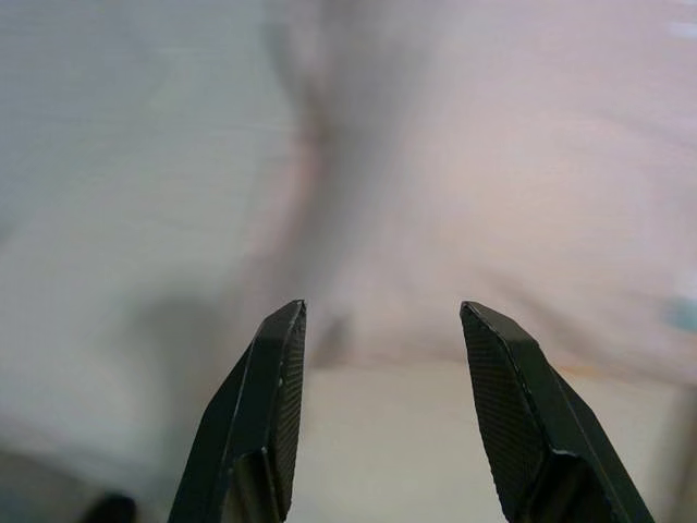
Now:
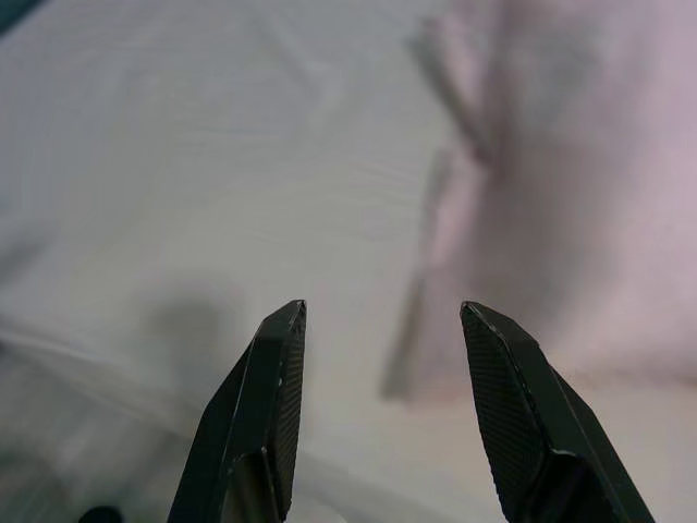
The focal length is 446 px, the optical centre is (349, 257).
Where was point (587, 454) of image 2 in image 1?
on the gripper
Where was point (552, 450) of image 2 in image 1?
on the gripper
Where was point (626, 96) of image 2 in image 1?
[429, 81]
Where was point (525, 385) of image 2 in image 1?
on the gripper
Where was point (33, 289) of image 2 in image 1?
out of view
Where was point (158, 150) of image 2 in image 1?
[37, 146]
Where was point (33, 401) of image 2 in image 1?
out of view
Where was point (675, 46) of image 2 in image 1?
[478, 32]
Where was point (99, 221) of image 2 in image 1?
out of view
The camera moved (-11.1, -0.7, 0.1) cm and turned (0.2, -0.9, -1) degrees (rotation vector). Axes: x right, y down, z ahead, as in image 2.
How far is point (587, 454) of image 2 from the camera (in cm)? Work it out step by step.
Match in image 1: it moves with the camera, so can't triangulate
Estimated depth ≈ 6.6 cm
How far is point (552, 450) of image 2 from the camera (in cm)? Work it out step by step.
Match in image 1: it moves with the camera, so can't triangulate
Estimated depth ≈ 6.7 cm
